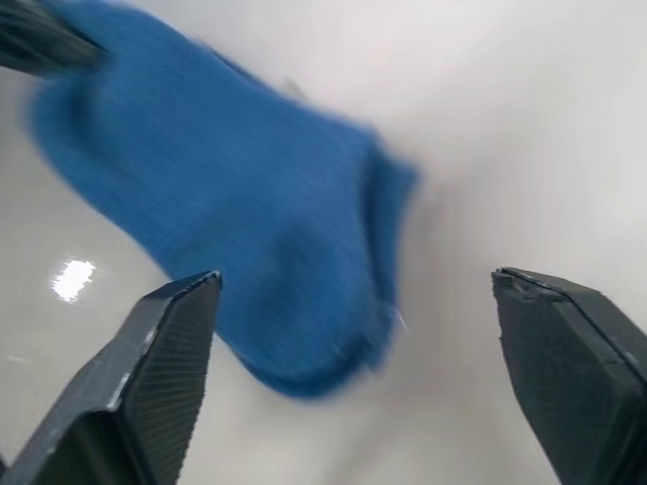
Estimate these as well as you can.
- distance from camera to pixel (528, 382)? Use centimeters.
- 8.3 centimeters
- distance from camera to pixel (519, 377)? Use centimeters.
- 8.7 centimeters
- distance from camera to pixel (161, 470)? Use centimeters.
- 6.6 centimeters
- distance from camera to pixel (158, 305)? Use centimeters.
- 7.3 centimeters
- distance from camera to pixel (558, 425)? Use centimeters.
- 7.2 centimeters
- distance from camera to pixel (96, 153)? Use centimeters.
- 14.3 centimeters
